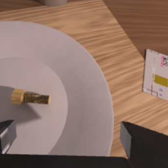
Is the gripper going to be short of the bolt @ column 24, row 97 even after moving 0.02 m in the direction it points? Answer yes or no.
yes

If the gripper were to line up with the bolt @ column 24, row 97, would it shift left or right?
left

